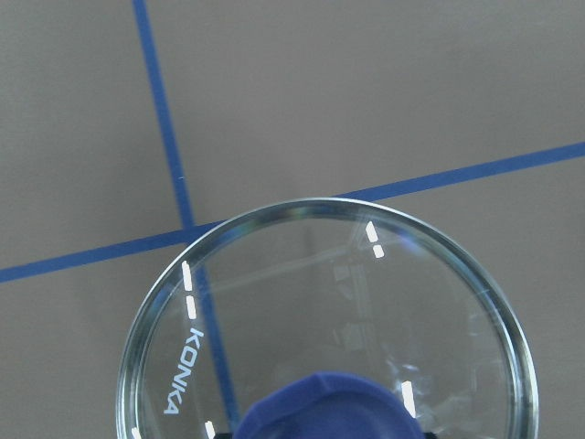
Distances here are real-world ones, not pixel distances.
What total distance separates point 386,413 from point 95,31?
0.34 m

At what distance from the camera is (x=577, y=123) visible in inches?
12.39

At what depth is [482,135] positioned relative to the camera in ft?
1.04

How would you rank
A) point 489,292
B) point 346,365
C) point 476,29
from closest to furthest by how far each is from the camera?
point 489,292, point 346,365, point 476,29

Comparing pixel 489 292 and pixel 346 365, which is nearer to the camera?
pixel 489 292

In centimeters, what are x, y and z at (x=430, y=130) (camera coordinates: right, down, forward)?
(10.3, -6.8, 31.9)

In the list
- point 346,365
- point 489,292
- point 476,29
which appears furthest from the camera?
point 476,29

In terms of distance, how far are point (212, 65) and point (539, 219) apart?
0.895 ft

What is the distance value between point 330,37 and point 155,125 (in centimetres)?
14.9

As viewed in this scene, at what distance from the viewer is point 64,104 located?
331mm

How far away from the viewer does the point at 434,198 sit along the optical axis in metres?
0.32

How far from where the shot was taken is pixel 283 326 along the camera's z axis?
0.952 feet

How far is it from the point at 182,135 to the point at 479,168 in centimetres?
22.6

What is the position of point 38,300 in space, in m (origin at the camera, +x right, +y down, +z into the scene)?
(-0.198, 0.062, 0.330)

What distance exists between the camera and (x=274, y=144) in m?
0.32

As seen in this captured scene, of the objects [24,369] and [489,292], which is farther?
[24,369]

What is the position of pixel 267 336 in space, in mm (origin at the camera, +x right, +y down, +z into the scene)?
(-17, 79, 290)

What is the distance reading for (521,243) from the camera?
12.42 inches

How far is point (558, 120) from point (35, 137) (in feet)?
1.31

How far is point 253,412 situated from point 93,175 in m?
0.26

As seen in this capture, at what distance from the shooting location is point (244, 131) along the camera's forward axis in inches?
12.78

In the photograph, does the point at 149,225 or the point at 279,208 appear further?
the point at 149,225

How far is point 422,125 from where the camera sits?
1.048ft
